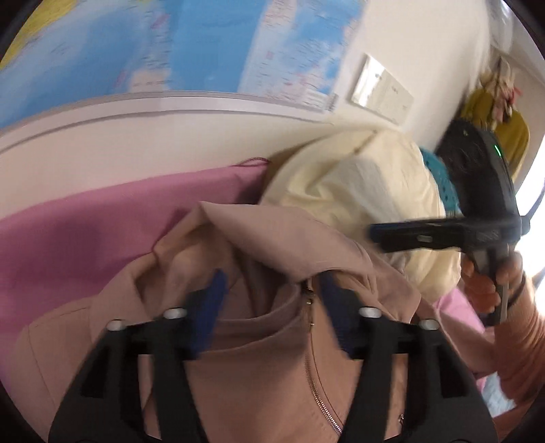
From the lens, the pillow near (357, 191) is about 227 mm away.
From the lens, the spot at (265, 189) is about 251 mm away.
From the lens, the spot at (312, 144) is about 266 mm away.
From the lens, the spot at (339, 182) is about 227 mm away.
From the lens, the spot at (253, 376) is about 111 mm away.
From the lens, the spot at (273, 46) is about 158 mm away.
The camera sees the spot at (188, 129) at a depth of 183 mm.
